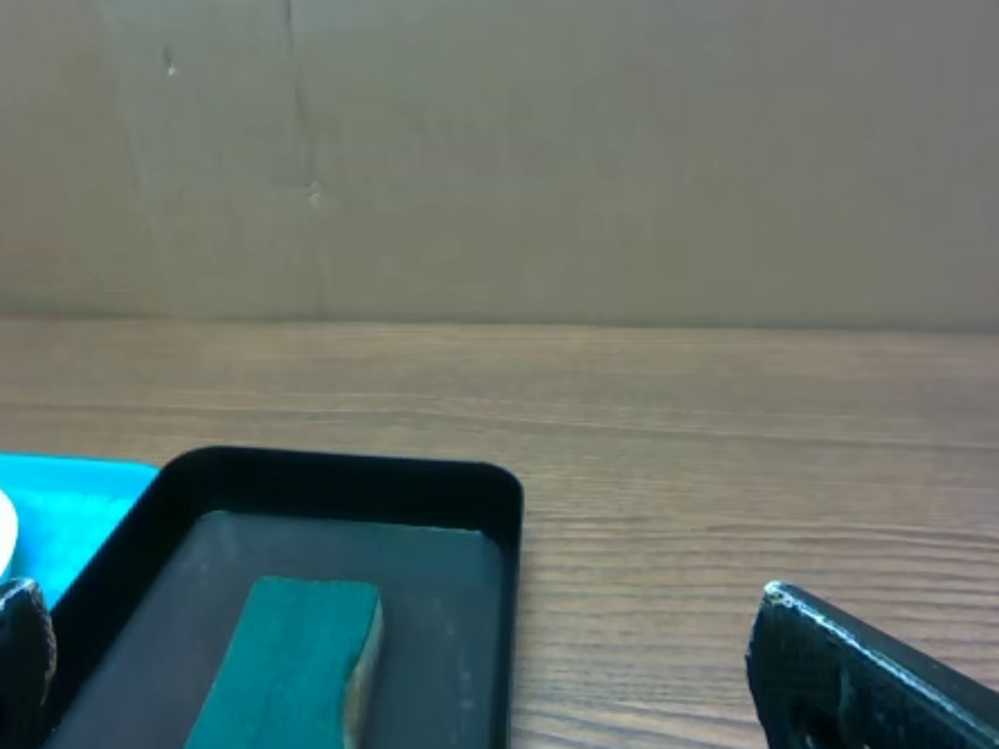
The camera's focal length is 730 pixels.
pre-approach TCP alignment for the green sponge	Left by 4.1 cm; down by 15.3 cm.
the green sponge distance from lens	26.0 cm.
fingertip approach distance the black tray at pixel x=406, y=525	24.3 cm.
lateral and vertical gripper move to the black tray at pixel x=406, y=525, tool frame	Right by 0.4 cm; down by 17.3 cm.
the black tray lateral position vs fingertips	Right by 0.4 cm.
